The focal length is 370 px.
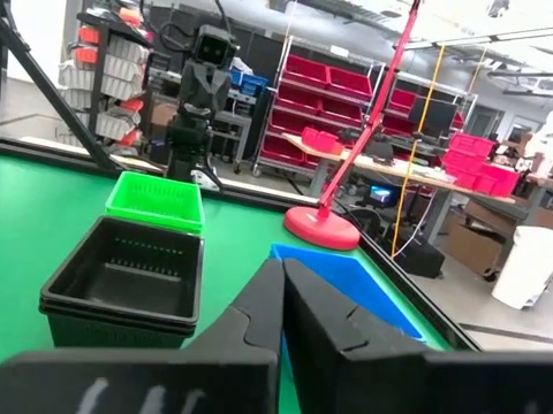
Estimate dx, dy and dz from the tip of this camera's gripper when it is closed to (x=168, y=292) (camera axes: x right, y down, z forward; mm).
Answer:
(-116, 73, 281)

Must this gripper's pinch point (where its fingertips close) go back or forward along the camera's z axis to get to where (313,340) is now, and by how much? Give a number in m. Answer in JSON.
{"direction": "back", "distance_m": 0.037}

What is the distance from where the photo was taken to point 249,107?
14.777ft

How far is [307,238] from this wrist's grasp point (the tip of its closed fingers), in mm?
575

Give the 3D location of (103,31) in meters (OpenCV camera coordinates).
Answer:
(-1.126, -1.141, 2.324)

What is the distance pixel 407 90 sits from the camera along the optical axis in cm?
500.4

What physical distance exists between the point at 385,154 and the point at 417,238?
2.958 feet

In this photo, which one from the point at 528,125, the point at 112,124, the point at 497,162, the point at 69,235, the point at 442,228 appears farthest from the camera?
the point at 528,125

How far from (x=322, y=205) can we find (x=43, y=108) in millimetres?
5011

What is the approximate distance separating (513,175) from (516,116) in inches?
104.74

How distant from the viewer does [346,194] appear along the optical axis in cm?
424.0

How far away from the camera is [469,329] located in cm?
249.1

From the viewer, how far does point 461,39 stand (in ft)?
15.290

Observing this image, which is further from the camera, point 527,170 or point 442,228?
point 442,228

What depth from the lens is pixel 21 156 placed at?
0.651m

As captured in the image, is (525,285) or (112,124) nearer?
(112,124)

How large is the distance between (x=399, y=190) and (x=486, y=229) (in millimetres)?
954

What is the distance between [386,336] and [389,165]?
9.919 feet

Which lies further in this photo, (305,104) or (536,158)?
(305,104)

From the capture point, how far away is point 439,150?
345.0 cm

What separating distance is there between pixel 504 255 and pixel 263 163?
2.775 meters

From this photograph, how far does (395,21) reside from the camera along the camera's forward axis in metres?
4.955

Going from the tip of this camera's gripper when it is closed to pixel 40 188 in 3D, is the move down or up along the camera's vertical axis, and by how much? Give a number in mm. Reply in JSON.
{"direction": "up", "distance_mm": 50}

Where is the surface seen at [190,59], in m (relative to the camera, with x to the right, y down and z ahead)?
(-0.134, -0.231, 0.573)

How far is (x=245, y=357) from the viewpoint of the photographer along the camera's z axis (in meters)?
0.035

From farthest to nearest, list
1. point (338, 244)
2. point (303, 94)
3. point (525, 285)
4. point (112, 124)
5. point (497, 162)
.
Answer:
point (303, 94), point (497, 162), point (525, 285), point (112, 124), point (338, 244)

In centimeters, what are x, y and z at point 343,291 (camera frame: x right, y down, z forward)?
(8.0, 10.2, 45.8)
